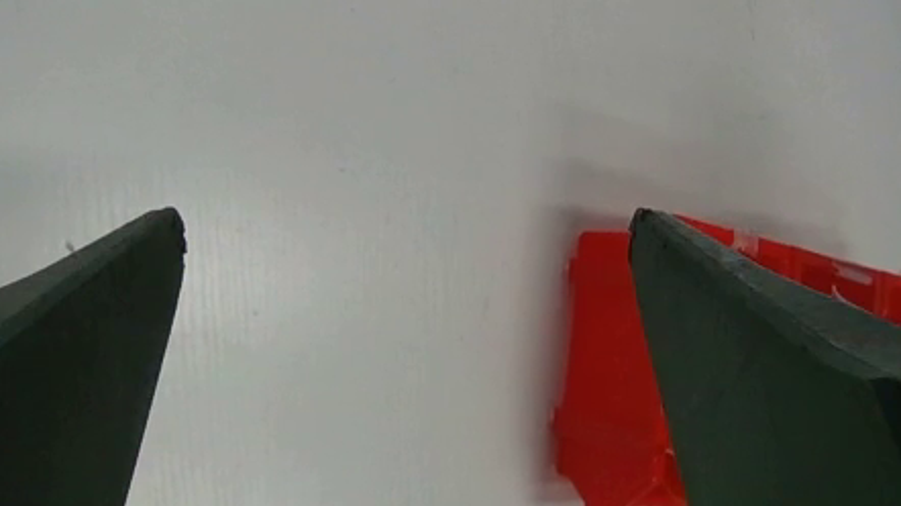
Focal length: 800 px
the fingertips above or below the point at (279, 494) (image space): above
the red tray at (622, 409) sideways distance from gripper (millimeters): right 118
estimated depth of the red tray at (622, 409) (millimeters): 439
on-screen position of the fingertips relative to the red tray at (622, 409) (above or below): above
